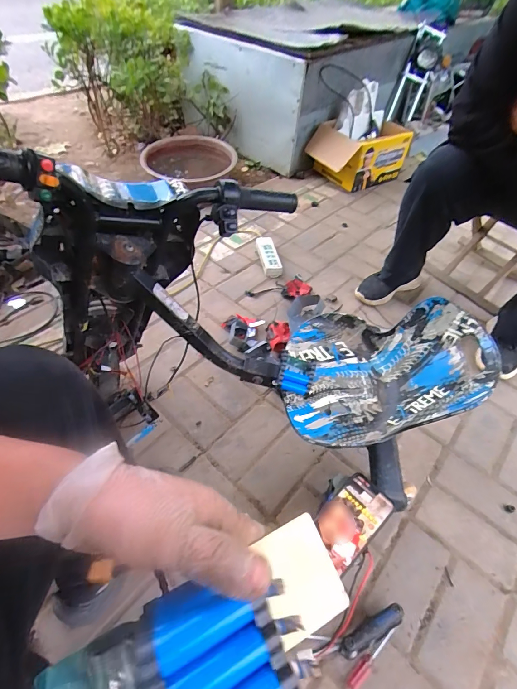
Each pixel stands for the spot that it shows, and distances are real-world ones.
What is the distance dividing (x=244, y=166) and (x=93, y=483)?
5.635 ft

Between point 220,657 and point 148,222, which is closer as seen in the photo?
point 220,657

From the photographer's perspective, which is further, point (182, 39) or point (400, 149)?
point (182, 39)

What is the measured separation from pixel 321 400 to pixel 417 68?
2.179m

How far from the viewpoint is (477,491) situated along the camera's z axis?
0.728 meters

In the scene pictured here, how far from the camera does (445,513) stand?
695 mm

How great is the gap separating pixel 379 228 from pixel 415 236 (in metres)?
0.498

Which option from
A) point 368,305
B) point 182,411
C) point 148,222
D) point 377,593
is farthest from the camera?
point 368,305

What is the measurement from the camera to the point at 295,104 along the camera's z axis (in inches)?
56.49

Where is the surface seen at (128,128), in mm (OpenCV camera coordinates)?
(-679, -1130, 1804)

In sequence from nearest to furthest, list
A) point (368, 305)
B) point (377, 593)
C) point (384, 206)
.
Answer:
point (377, 593) → point (368, 305) → point (384, 206)

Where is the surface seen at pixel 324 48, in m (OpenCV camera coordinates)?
(0.256, -1.153, 1.342)

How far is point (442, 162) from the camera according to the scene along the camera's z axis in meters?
0.783

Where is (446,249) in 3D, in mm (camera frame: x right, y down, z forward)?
(721, -363, 1321)

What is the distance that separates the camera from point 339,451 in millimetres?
766

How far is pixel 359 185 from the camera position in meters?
1.541

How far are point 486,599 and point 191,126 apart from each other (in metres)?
2.164

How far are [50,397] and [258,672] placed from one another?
268mm

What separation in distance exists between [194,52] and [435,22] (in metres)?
1.358

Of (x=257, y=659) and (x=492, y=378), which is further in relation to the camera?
(x=492, y=378)

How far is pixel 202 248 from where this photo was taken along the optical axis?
4.027 feet

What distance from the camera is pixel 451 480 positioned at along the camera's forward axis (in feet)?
2.428

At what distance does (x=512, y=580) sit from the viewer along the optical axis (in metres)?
0.622
